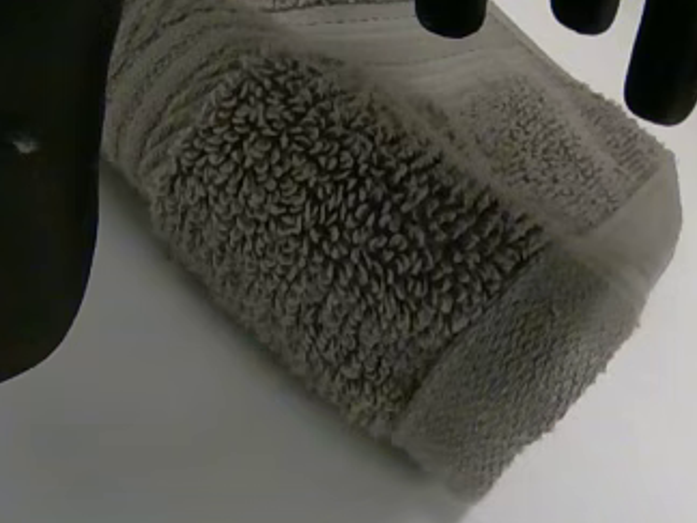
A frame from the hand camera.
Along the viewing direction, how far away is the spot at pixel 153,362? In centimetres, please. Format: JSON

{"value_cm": 12.9}

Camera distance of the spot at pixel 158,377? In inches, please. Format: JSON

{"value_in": 5.0}

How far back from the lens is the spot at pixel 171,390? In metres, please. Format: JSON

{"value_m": 0.127}

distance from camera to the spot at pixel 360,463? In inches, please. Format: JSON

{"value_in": 5.4}

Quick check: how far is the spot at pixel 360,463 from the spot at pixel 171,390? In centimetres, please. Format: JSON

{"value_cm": 3.2}

